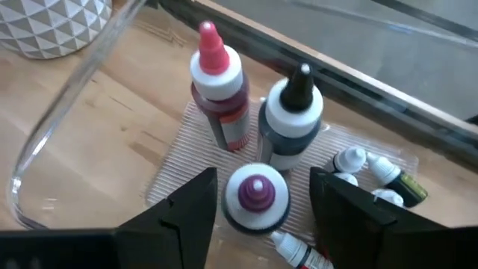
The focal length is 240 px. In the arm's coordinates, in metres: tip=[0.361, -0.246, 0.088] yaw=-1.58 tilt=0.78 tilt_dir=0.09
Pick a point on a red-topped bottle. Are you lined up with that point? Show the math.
Red-topped bottle: at (216, 89)
Going straight down, the gripper lands at: (264, 176)
Gap right in the picture ~ -0.022 m
Gap up in the picture ~ 0.045 m
Picture right, in the arm's axes = (cos(yaw), sin(yaw)) = (cos(-1.58), sin(-1.58)) = (-0.009, -1.000)
Picture up, in the arm's axes = (-sin(yaw), cos(yaw)) = (1.000, -0.009)
Move = gap right * picture right + gap up * picture up = -0.022 * (-0.009, -1.000) + 0.045 * (1.000, -0.009) = (0.045, 0.022) m
New position = tip + move = (0.361, -0.246) + (0.045, 0.022) = (0.406, -0.224) m
Distance to move = sqrt(0.045**2 + 0.022**2) = 0.050 m
Lined up (within 0.02 m)? 0.050 >= 0.02, so no
